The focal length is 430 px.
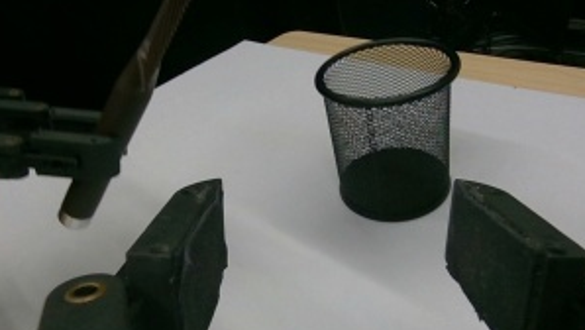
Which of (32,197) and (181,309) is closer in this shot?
(181,309)

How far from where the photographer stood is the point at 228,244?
312 millimetres

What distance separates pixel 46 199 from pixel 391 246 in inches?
12.97

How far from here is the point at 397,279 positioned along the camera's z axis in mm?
256

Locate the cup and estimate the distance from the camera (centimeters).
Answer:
(389, 126), 25.0 centimeters

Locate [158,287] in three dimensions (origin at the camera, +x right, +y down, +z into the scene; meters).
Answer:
(-0.022, 0.020, 0.068)

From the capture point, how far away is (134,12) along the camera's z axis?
4.136ft

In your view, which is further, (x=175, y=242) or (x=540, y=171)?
(x=540, y=171)

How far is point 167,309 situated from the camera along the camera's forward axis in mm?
69

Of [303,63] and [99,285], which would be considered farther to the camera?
[303,63]

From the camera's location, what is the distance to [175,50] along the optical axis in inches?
55.05

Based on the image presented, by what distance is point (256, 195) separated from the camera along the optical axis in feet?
1.155

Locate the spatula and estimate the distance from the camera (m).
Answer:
(152, 46), 0.200 m

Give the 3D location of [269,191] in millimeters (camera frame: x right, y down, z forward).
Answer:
(-18, 22, 352)

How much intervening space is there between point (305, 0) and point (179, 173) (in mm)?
1300

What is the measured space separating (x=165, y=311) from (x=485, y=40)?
2.103 m

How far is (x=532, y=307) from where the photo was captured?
70 millimetres

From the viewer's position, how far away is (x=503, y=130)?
0.351 m

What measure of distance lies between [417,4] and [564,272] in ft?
5.557
